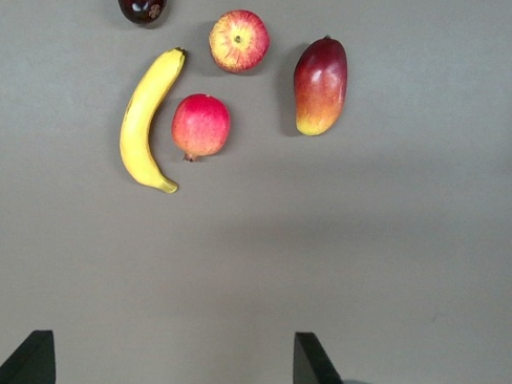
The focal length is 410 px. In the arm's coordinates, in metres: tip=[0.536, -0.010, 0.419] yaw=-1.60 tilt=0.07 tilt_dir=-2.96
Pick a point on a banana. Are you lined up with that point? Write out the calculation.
Banana: at (146, 120)
Going straight down, the gripper lands at: (188, 196)
Offset right in the image ~ -0.051 m
Offset up in the image ~ 0.109 m
Image right, in the arm's axes = (cos(yaw), sin(yaw)) = (cos(-1.60), sin(-1.60)) = (-0.029, -1.000)
Image up, in the arm's axes = (-sin(yaw), cos(yaw)) = (1.000, -0.029)
Move = offset right * image right + offset up * image up = -0.051 * (-0.029, -1.000) + 0.109 * (1.000, -0.029) = (0.110, 0.048) m
New position = tip + move = (0.536, -0.010) + (0.110, 0.048) = (0.646, 0.038) m
Length of the move = sqrt(0.110**2 + 0.048**2) = 0.120 m
Lined up (within 0.02 m)? 0.120 >= 0.02, so no
